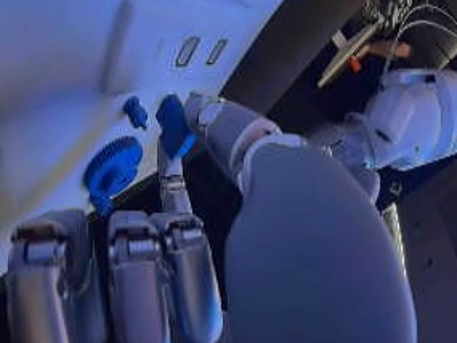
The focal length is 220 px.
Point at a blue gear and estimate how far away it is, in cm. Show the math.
Position in the image: (117, 165)
Endpoints: (90, 197), (136, 139)
Size in pixels = sqrt((136 - 90)**2 + (197 - 139)**2) = 74 px
True size ~ 6.4 cm
Depth = focal length * true size / size in pixels = 220 * 6.4 / 74 = 19.0 cm
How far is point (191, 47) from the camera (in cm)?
13.8
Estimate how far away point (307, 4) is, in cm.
22.6
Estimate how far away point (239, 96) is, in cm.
34.7
